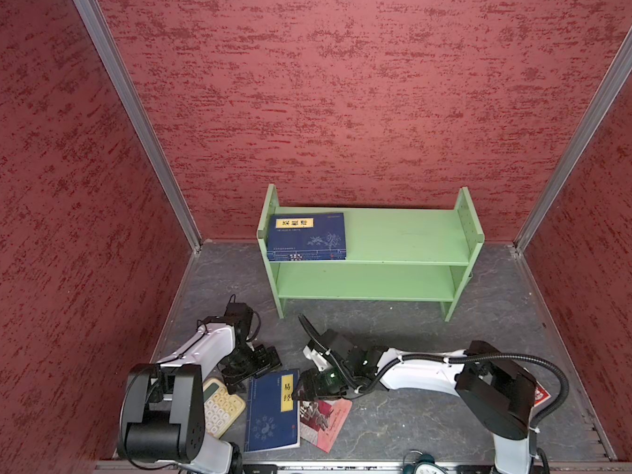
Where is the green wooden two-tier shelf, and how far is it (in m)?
(428, 253), 0.813 m
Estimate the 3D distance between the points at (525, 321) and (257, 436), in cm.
83.0
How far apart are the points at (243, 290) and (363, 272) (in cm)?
40.3
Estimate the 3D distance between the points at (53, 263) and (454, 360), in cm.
75.7
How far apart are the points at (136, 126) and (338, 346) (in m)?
0.796
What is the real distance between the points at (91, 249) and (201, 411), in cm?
50.9
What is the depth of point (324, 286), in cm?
95.9
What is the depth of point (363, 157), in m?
0.997
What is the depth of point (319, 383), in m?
0.760
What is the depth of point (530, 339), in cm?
99.8
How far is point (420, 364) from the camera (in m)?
0.572
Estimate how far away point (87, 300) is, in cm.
73.9
